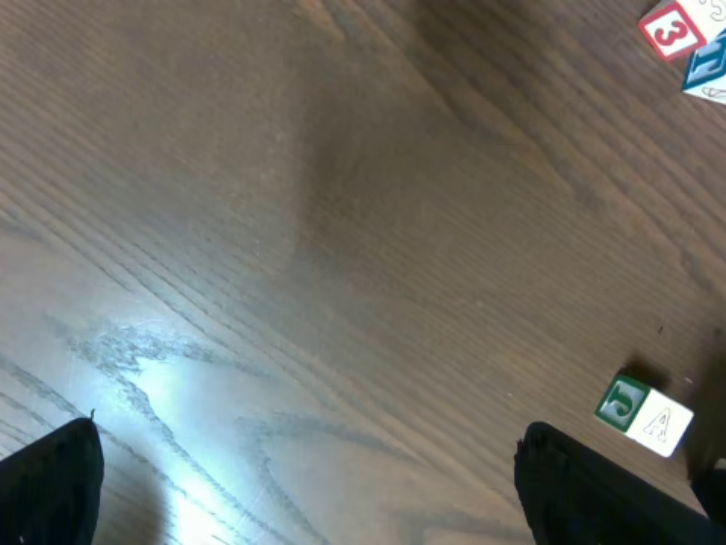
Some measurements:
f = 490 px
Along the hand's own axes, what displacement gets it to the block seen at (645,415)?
18.5cm to the right; 11.7cm down; 13.7cm forward.
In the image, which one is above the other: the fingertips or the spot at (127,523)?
The fingertips.
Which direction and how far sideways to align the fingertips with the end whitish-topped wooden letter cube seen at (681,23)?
20.0cm to the right.
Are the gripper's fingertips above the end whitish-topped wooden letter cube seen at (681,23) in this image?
No.
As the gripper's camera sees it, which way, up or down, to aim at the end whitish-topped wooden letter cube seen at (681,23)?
Up.
